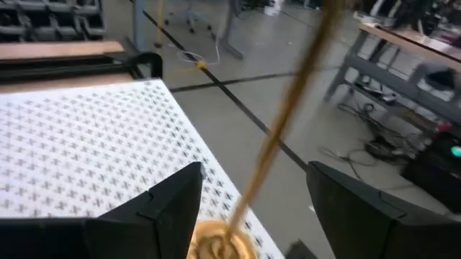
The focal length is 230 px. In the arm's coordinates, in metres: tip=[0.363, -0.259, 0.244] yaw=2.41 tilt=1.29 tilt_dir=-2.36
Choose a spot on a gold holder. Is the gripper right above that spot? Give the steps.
Gold holder: at (207, 248)
Where the gripper would land: (252, 174)
Gap right in the picture ≈ -0.010 m
Gap up in the picture ≈ 0.006 m, after correcting for the viewing angle (in raw pixels, the point is below the landing spot)
Picture right, in the arm's axes = (cos(yaw), sin(yaw)) = (cos(2.41), sin(2.41)) = (-0.744, 0.668)
Picture up, in the arm's axes = (-sin(yaw), cos(yaw)) = (-0.668, -0.744)
Move = gap right * picture right + gap up * picture up = -0.010 * (-0.744, 0.668) + 0.006 * (-0.668, -0.744) = (0.003, -0.011) m
New position = tip + move = (0.363, -0.259) + (0.003, -0.011) = (0.366, -0.270) m
Distance to move = sqrt(0.003^2 + (-0.011)^2) = 0.011 m
Lined up (within 0.02 m)? 0.011 < 0.02, so yes
